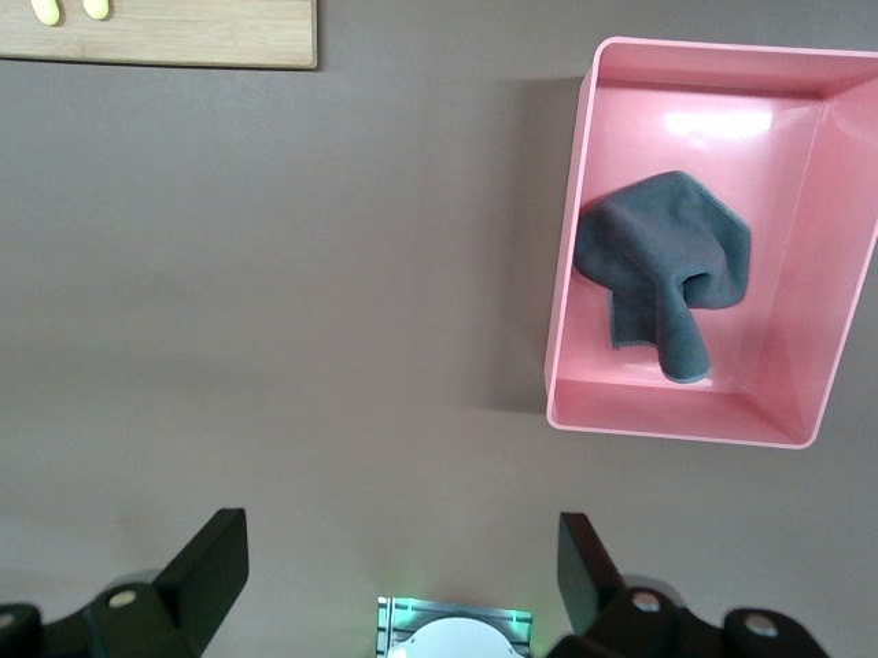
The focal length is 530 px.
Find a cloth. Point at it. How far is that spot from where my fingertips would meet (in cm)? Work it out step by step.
Where the fingertips would meet: pixel (407, 524), depth ~ 16.4 cm
Cloth: pixel (660, 240), depth ~ 46.9 cm
Ahead = object depth - fingertip depth = 46.9 - 16.4 = 30.5 cm
Right of the fingertips ~ 20.4 cm
Down from the fingertips ~ -14.0 cm
Straight-line distance = sqrt(ahead**2 + right**2 + down**2) = sqrt(30.5**2 + 20.4**2 + (-14.0)**2) = 39.3 cm
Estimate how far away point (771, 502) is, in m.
0.599
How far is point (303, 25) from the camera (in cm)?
47.7
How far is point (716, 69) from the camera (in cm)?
43.4
